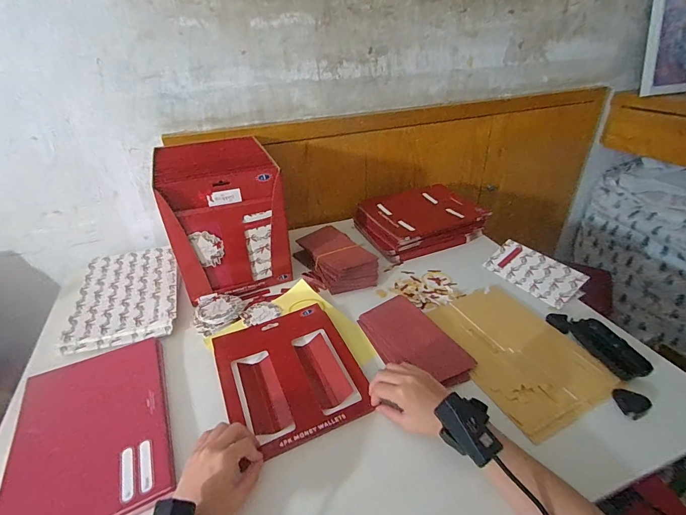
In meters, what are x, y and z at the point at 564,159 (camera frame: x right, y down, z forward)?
(0.798, -0.352, 1.288)

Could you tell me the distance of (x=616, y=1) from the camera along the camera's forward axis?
102.9 centimetres

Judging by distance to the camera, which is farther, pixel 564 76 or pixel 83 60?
pixel 564 76

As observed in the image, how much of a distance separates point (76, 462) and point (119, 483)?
68mm

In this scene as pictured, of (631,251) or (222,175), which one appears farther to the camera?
(631,251)

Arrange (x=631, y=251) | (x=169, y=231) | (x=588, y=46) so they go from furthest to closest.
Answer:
1. (x=631, y=251)
2. (x=588, y=46)
3. (x=169, y=231)

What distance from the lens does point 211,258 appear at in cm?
64.9

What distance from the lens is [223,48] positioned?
2.383 ft

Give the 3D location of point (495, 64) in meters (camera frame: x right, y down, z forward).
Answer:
(0.421, -0.531, 0.987)

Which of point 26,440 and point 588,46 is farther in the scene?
point 588,46

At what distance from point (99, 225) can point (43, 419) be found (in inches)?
17.76

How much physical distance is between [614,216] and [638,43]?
538mm

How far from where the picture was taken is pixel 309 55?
2.606 ft

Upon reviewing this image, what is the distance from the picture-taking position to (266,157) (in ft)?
2.21

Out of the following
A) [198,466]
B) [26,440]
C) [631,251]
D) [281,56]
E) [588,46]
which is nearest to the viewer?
[198,466]

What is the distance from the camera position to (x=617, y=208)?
125.4 cm

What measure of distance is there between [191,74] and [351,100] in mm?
359

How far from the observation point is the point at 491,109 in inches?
41.41

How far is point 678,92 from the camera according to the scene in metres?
1.11

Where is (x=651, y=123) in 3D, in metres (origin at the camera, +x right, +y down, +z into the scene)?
(0.973, -0.423, 1.129)

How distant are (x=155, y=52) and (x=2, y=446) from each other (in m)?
0.69

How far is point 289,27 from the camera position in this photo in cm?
75.4

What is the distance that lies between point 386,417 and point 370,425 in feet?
0.07
